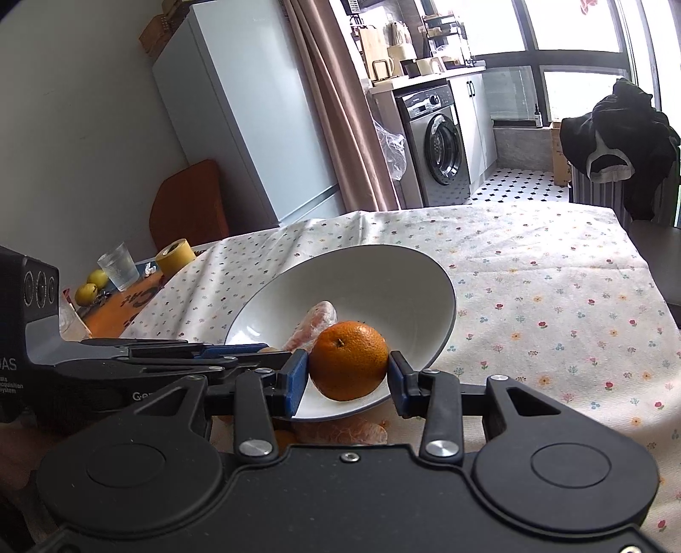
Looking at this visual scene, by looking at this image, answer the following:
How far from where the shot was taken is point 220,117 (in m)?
0.92

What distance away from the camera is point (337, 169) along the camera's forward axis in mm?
1217

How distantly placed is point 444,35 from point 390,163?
66.82 inches

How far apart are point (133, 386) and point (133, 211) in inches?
54.69

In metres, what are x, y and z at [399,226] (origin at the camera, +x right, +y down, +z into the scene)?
(0.072, -0.076, 0.441)

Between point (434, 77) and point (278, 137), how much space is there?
1129 mm

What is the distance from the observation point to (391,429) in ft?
0.67

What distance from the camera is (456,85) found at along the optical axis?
175.7cm

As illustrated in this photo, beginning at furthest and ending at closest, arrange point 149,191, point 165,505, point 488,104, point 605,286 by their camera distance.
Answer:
point 488,104 → point 149,191 → point 605,286 → point 165,505

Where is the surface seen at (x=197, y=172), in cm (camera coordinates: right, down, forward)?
(-60.0, -43.0, 110.6)

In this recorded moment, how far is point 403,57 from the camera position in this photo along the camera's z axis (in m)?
1.68

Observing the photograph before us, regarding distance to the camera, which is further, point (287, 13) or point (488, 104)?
point (488, 104)

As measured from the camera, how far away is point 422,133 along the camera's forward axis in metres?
1.56

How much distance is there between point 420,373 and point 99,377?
0.13m

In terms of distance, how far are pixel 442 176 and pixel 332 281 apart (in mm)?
1644

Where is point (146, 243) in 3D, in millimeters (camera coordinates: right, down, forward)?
(-913, -165, 1217)

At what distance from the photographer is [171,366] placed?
13.3 centimetres

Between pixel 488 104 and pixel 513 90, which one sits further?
pixel 488 104

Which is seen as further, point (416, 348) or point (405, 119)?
point (405, 119)

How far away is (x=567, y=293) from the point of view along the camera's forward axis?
0.24 meters

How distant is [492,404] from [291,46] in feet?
4.25

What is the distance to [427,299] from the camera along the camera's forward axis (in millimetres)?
267

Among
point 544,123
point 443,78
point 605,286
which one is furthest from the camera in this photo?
point 544,123
